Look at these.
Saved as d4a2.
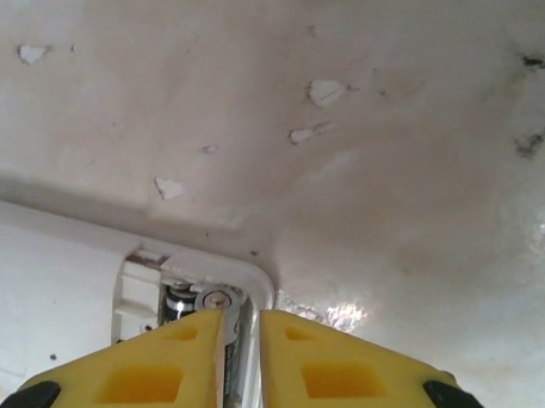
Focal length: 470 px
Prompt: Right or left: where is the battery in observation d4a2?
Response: left

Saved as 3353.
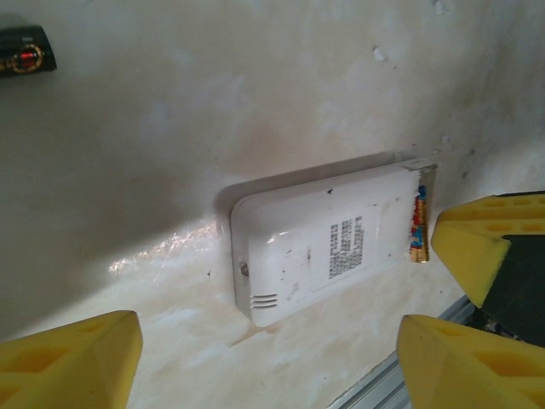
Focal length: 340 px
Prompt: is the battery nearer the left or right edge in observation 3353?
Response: left

